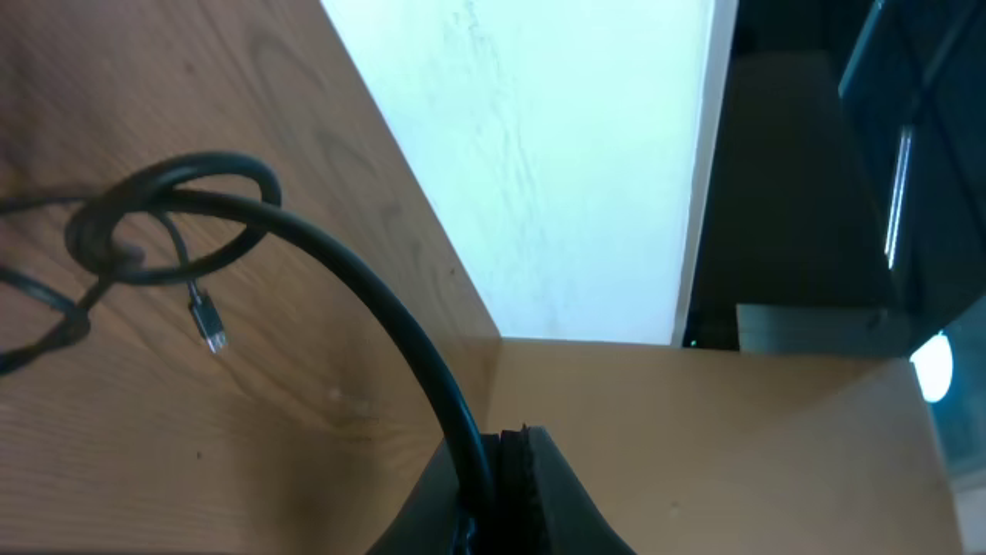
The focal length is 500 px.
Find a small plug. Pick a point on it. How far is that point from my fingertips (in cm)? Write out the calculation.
Where the fingertips would meet: at (492, 457), depth ≈ 9.5 cm
Small plug: at (204, 309), depth ≈ 35.3 cm
Forward = object depth − fingertip depth = 35.3 − 9.5 = 25.8 cm
Right of the fingertips ≈ -20.7 cm
Down from the fingertips ≈ -1.3 cm
Total distance = √(forward² + right² + down²) = √(25.8² + (-20.7)² + (-1.3)²) = 33.1 cm
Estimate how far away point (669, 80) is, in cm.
50.1
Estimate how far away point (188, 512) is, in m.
0.348
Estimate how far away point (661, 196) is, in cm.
64.6
